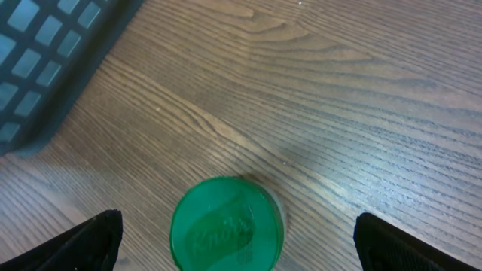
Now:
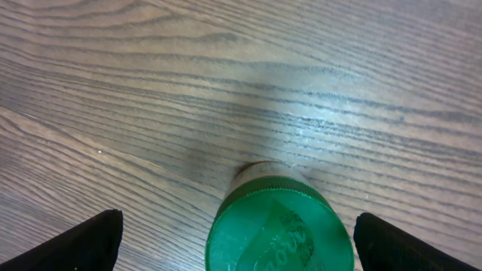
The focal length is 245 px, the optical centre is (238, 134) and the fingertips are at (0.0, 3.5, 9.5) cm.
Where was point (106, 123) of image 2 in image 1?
[295, 139]
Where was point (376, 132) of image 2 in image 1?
out of view
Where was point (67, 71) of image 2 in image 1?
[267, 91]
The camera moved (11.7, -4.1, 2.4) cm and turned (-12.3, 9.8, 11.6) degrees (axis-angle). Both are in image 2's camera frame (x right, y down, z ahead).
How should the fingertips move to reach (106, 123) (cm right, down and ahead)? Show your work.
Same point in image 1: (295, 139)
Lens distortion: small
With the camera's turn undone = (295, 139) rotated by (12.3, -9.8, -11.6) degrees = (248, 79)
Parallax in x = 248 - 106 = 142 px
Pixels from centre = 248 - 238 = 10 px
Depth = (focal length * move right - pixels from centre * move ahead) / parallax = (245 * 11.7 - 10 * 2.4) / 142 = (2866.5 - 24) / 142 = 2842.5 / 142 = 20.0 cm
Right of the camera = (x - centre x) * depth / focal length = (106 - 238) * 20.0 / 245 = -10.8 cm
Down from the camera = (y - centre y) * depth / focal length = (123 - 134) * 20.0 / 245 = -0.9 cm
Offset = (right, down, depth) - fingertips = (-10.8, -0.9, 20.0) - (0.0, 3.5, 9.5) = (-10.8, -4.4, 10.5) cm
Would closing now pinch that exact spot? no
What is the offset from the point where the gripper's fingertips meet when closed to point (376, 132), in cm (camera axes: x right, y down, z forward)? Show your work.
Same point in image 1: out of view, so can't triangulate
Estimated depth: about 18.1 cm
Right of the camera = (x - centre x) * depth / focal length = (376 - 238) * 18.1 / 245 = 10.2 cm
Down from the camera = (y - centre y) * depth / focal length = (132 - 134) * 18.1 / 245 = -0.1 cm
Offset = (right, down, depth) - fingertips = (10.2, -0.1, 18.1) - (0.0, 3.5, 9.5) = (10.2, -3.6, 8.6) cm
Would closing now pinch that exact spot? no
